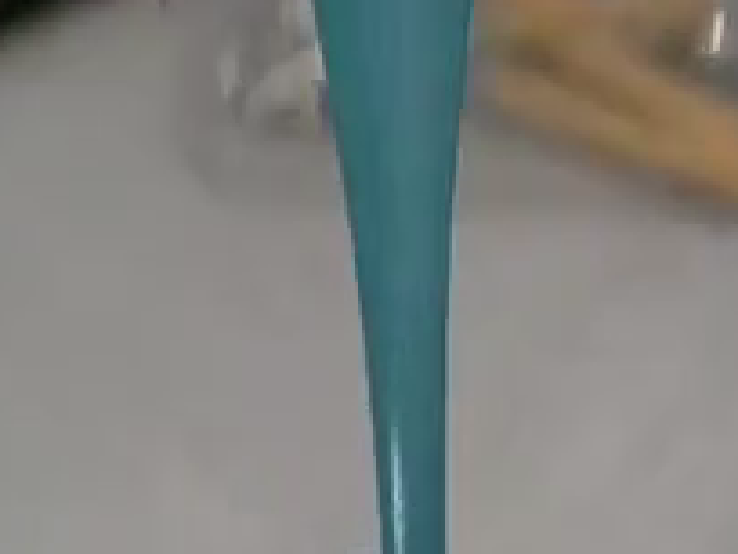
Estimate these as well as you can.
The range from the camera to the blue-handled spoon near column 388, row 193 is 0.11 m.
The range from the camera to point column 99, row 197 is 0.38 m.
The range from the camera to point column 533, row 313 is 0.37 m.
